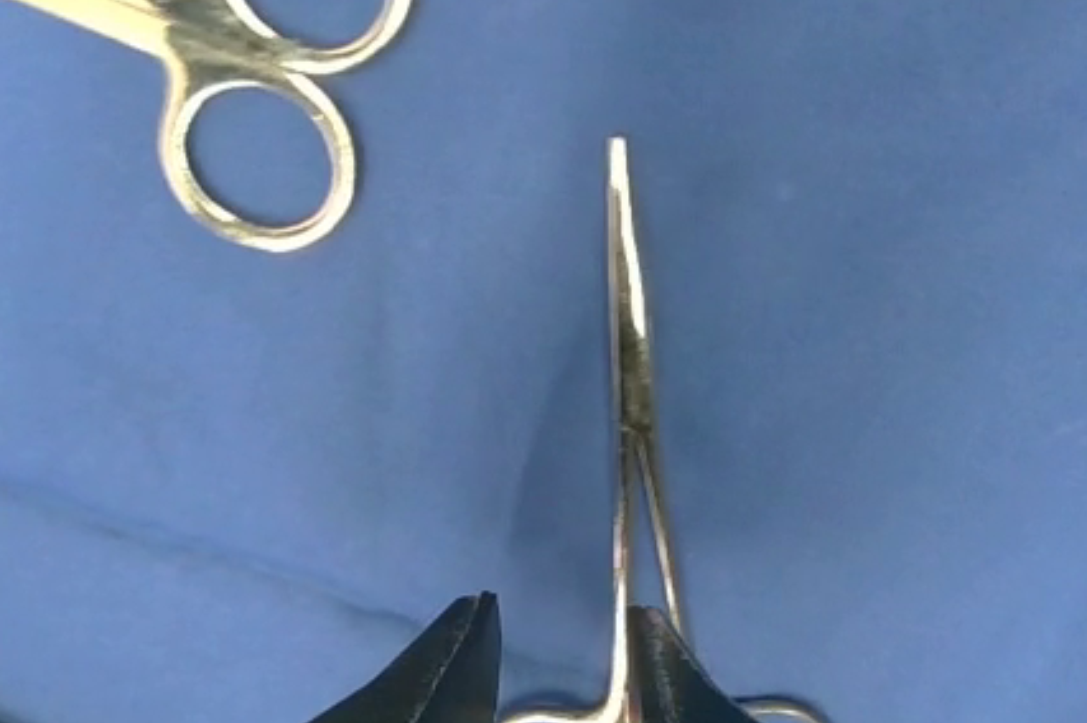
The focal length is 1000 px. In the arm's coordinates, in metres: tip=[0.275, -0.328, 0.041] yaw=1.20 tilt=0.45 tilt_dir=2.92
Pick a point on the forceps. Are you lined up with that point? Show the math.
Forceps: pixel (624, 398)
Where the gripper would land: (574, 545)
Offset right in the picture ~ 0.008 m
Offset up in the picture ~ 0.028 m
Picture right, in the arm's axes = (cos(yaw), sin(yaw)) = (cos(1.20), sin(1.20)) = (0.362, 0.932)
Picture up, in the arm's axes = (-sin(yaw), cos(yaw)) = (-0.932, 0.362)
Move = offset right * picture right + offset up * picture up = 0.008 * (0.362, 0.932) + 0.028 * (-0.932, 0.362) = (-0.023, 0.018) m
Goal = tip + move = (0.275, -0.328) + (-0.023, 0.018) = (0.252, -0.310) m
Distance to move = sqrt((-0.023)**2 + 0.018**2) = 0.029 m
Lined up (within 0.02 m)? 0.029 >= 0.02, so no
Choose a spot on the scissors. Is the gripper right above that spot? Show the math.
Scissors: pixel (271, 49)
Where the gripper would land: (574, 545)
Offset right in the picture ~ -0.041 m
Offset up in the picture ~ 0.078 m
Picture right, in the arm's axes = (cos(yaw), sin(yaw)) = (cos(1.20), sin(1.20)) = (0.362, 0.932)
Picture up, in the arm's axes = (-sin(yaw), cos(yaw)) = (-0.932, 0.362)
Move = offset right * picture right + offset up * picture up = -0.041 * (0.362, 0.932) + 0.078 * (-0.932, 0.362) = (-0.088, -0.010) m
Goal = tip + move = (0.275, -0.328) + (-0.088, -0.010) = (0.187, -0.338) m
Distance to move = sqrt((-0.088)**2 + (-0.010)**2) = 0.089 m
Lined up (within 0.02 m)? 0.089 >= 0.02, so no
